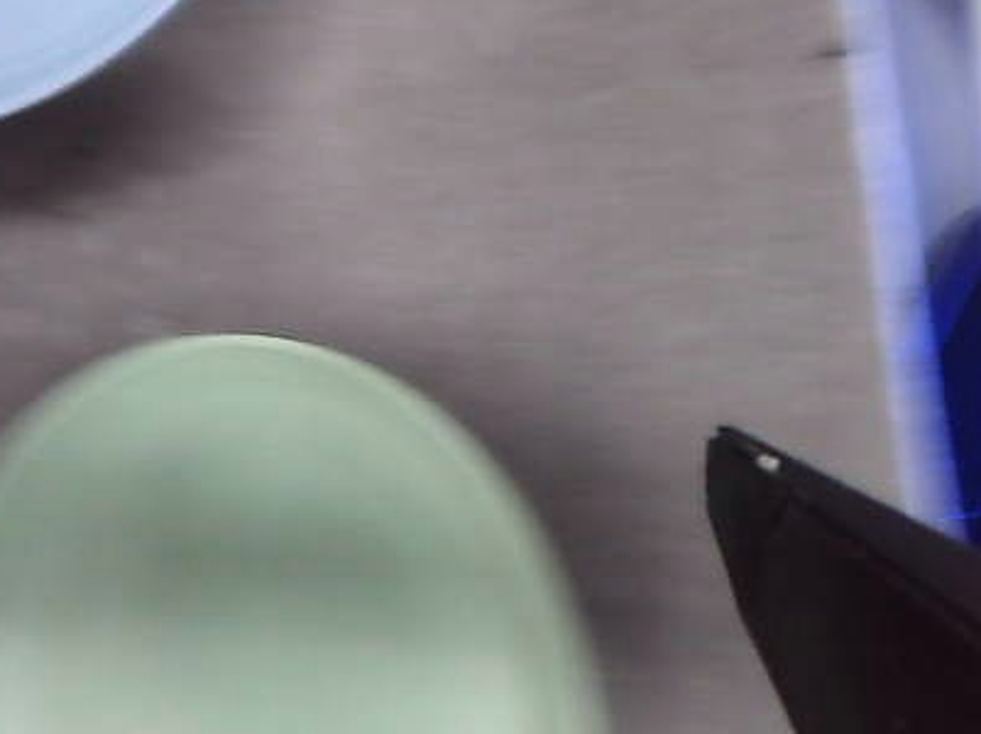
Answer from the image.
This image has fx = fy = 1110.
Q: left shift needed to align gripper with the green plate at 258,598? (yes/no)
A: Yes.
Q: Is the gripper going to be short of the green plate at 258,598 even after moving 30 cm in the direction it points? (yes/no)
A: No.
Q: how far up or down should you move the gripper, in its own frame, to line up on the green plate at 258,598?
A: Down by 13.5 cm.
